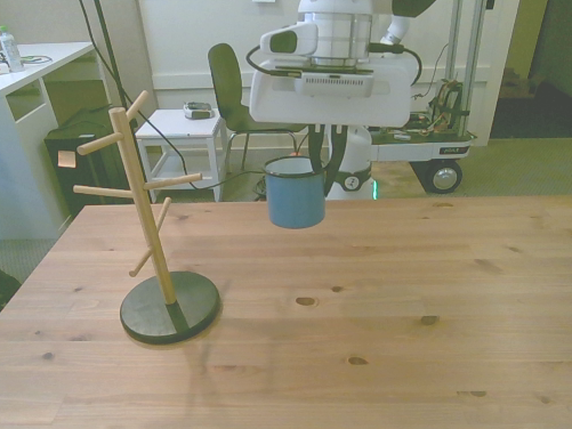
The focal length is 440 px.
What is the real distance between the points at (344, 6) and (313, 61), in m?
0.070
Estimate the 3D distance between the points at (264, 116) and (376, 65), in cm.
14.9
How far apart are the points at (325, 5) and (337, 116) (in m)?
0.128
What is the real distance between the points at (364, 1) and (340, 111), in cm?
12.3
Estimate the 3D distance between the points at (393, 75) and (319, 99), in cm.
9.3
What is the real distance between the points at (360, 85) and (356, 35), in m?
0.061
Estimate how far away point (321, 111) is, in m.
0.553
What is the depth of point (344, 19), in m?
0.484
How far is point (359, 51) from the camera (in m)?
0.507
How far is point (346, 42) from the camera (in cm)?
49.5
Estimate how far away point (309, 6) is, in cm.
49.2
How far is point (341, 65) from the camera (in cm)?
51.8
